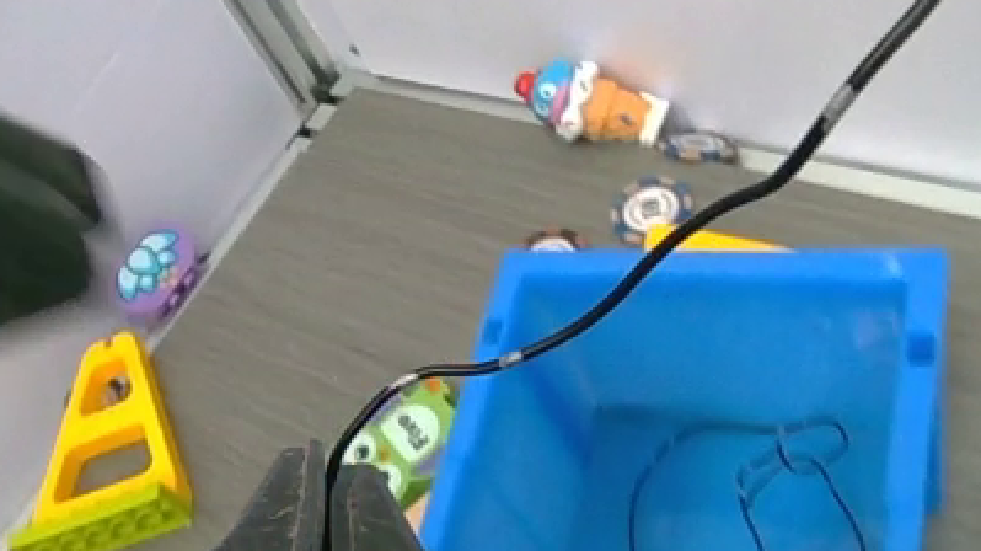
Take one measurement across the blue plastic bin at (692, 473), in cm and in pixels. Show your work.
Real size ≈ 15.0 cm
Edges: (450, 443), (936, 453)
Size in the image = √((936 − 450)² + (453 − 443)²) = 486 px
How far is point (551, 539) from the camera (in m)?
0.44
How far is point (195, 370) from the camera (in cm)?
61.5
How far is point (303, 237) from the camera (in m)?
0.63
